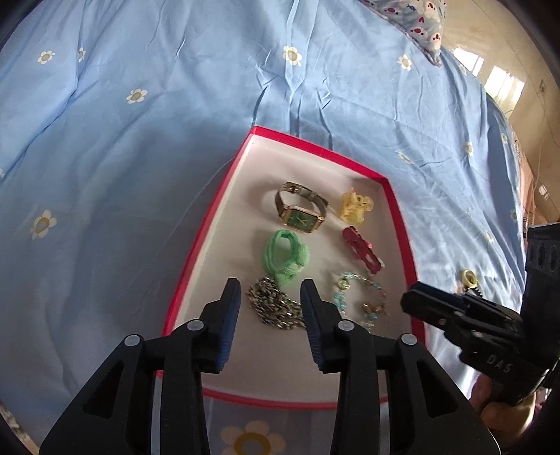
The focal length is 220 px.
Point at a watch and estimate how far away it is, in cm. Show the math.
Pixel: (304, 220)
Opposite edges: (275, 197), (324, 219)
Span in pixels = √((324 - 275)² + (219 - 197)²) = 54 px
Physical span ≈ 5.3 cm
Depth = focal length · physical span / span in pixels = 220 · 5.3 / 54 = 21.6 cm
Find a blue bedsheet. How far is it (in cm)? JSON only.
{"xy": [129, 105], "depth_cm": 29.6}
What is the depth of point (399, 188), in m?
0.30
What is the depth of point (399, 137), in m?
0.41
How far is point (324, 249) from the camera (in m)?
0.20
